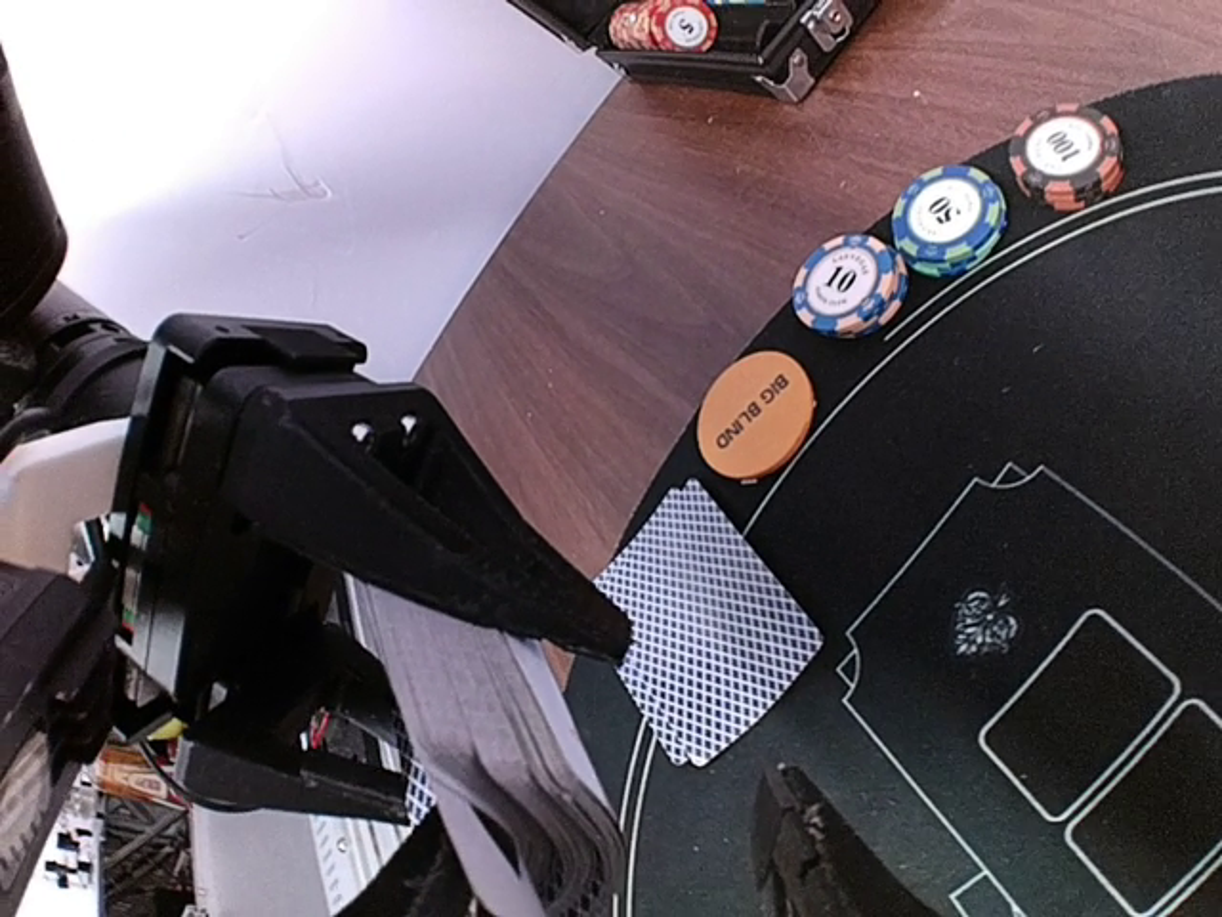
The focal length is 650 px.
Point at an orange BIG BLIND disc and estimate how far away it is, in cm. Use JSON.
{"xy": [757, 411], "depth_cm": 22.6}
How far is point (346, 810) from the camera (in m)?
0.12
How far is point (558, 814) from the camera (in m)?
0.08
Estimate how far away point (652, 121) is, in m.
0.37
